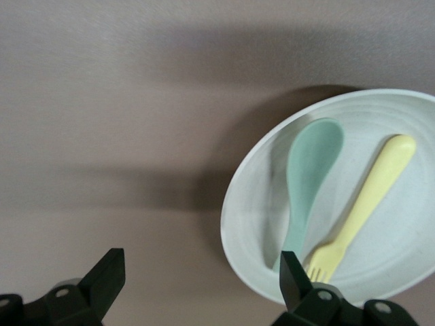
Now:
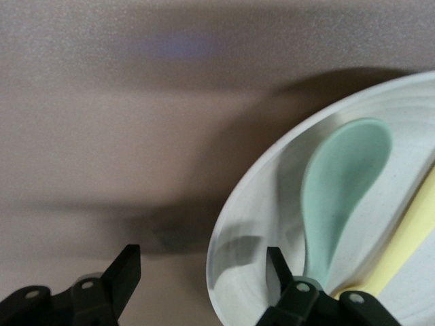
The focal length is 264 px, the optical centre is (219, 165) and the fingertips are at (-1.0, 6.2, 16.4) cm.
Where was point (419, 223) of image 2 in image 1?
[371, 194]
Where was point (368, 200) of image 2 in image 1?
[335, 177]
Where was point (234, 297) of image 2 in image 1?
[236, 239]
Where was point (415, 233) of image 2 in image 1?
[369, 202]
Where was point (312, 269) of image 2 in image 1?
[294, 223]
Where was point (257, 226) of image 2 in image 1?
[256, 194]
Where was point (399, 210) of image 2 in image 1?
[358, 185]
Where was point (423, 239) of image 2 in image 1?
[375, 207]
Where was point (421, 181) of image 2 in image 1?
[372, 164]
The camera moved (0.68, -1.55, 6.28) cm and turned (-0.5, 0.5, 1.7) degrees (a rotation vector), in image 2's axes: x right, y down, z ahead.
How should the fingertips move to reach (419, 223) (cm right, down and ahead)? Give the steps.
Match in image 1: (371, 194)
Lens distortion: small
With the camera's turn undone = (371, 194) rotated by (0.5, -0.5, -1.7) degrees = (369, 187)
Parallax in x = 369 − 419 = -50 px
Pixels from centre = 369 − 219 = 150 px
Depth = (focal length × move right − pixels from centre × move ahead) / parallax = (264 × 0.68 − 150 × 6.28) / (-50) = (179.52 − 942) / (-50) = -762.48 / (-50) = 15.2 cm
Right of the camera ≈ 11.7 cm
Down from the camera ≈ 3.4 cm
Offset = (right, down, depth) − fingertips = (11.7, 3.4, 15.2) − (-1.0, 6.2, 16.4) = (12.7, -2.8, -1.2) cm
Between the fingers? no
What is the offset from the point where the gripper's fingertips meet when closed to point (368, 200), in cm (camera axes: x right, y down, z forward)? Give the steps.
Match in image 1: (335, 177)
Lens distortion: small
With the camera's turn undone = (335, 177) rotated by (0.5, -0.5, -1.7) degrees = (332, 171)
Parallax in x = 332 − 368 = -36 px
Pixels from centre = 332 − 219 = 113 px
Depth = (focal length × move right − pixels from centre × move ahead) / parallax = (264 × 0.68 − 113 × 6.28) / (-36) = (179.52 − 709.64) / (-36) = -530.12 / (-36) = 14.7 cm
Right of the camera = (x − centre x) × depth / focal length = (368 − 219) × 14.7 / 264 = 8.3 cm
Down from the camera = (y − centre y) × depth / focal length = (200 − 165) × 14.7 / 264 = 1.9 cm
Offset = (right, down, depth) − fingertips = (8.3, 1.9, 14.7) − (-1.0, 6.2, 16.4) = (9.3, -4.3, -1.7) cm
Between the fingers? no
